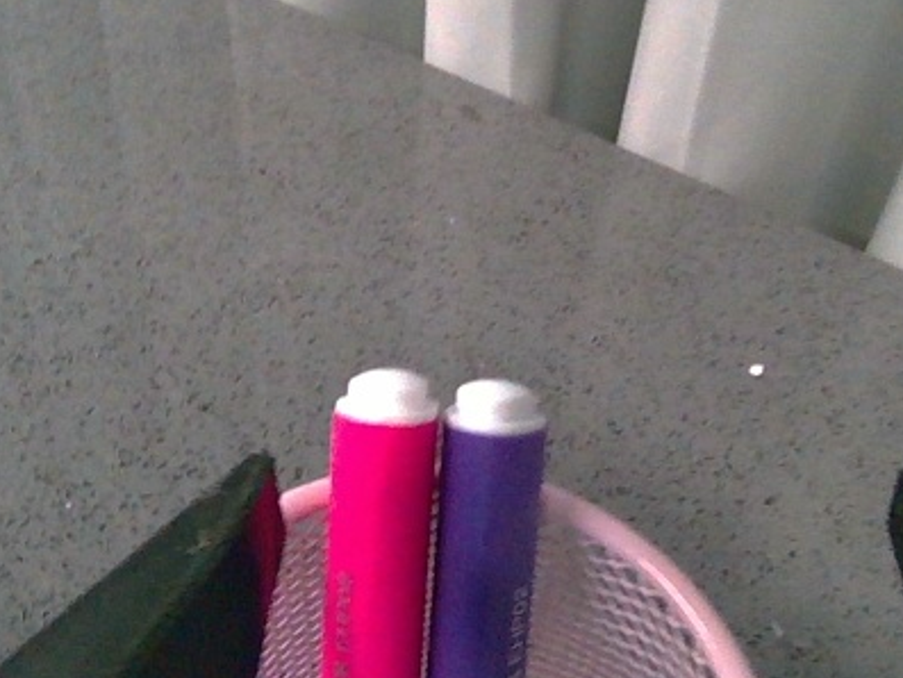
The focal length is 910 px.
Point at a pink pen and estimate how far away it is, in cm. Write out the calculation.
Location: (383, 437)
Endpoints: (325, 589), (425, 595)
Size in the image = sqrt((425 - 325)**2 + (595 - 589)**2) = 100 px
Actual size ~ 1.4 cm
Distance from the camera = focal length * actual size / size in the image = 910 * 1.4 / 100 = 12.7 cm
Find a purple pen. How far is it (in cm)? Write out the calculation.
Location: (492, 456)
Endpoints: (435, 595), (530, 602)
Size in the image = sqrt((530 - 435)**2 + (602 - 595)**2) = 95 px
Actual size ~ 1.3 cm
Distance from the camera = focal length * actual size / size in the image = 910 * 1.3 / 95 = 12.5 cm
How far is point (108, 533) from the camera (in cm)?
24.1
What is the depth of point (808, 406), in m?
0.303
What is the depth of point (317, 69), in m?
0.464
